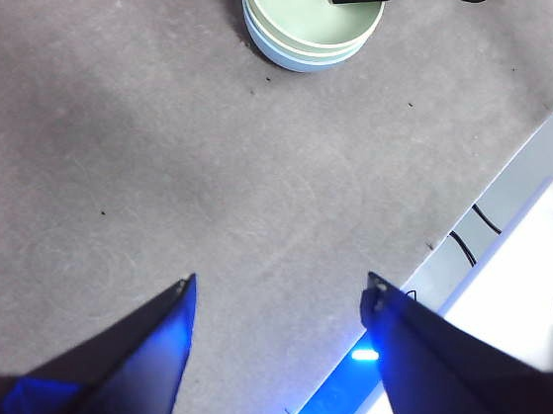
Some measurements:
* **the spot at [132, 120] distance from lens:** 0.44 meters
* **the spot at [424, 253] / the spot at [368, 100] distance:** 0.18 meters
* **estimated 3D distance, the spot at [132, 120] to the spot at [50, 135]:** 0.07 meters
